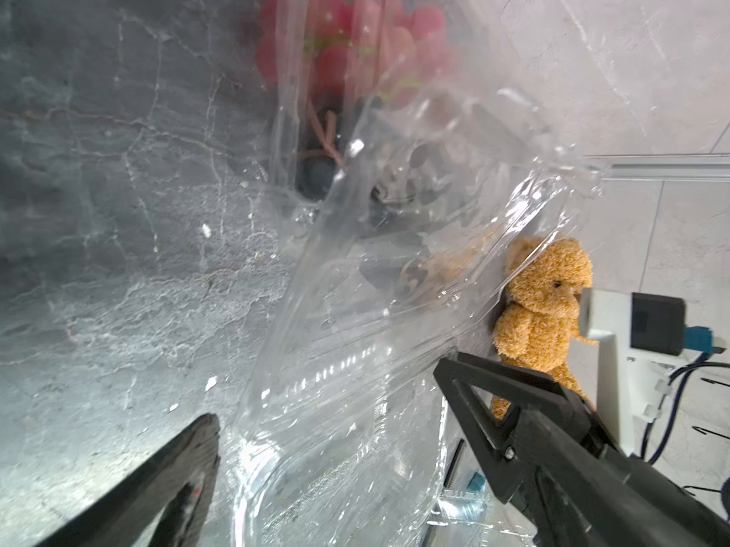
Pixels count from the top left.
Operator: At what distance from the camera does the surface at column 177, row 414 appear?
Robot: 0.142 metres
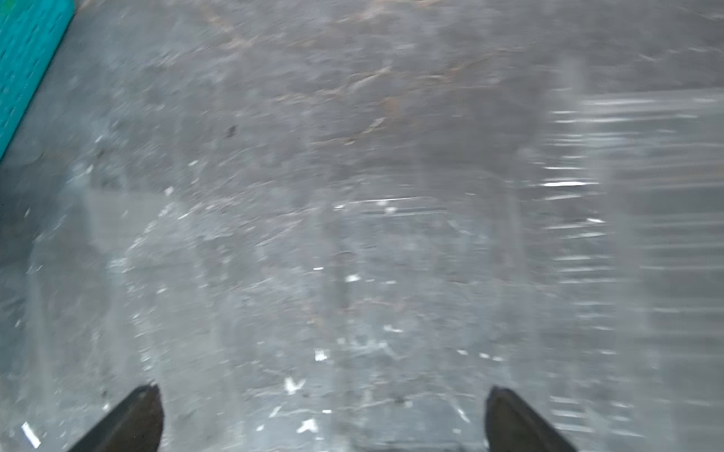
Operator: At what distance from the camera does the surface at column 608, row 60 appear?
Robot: 0.285 metres
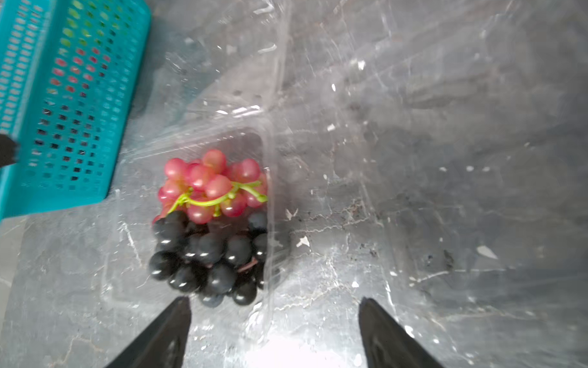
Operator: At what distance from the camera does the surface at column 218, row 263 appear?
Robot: 0.139 metres
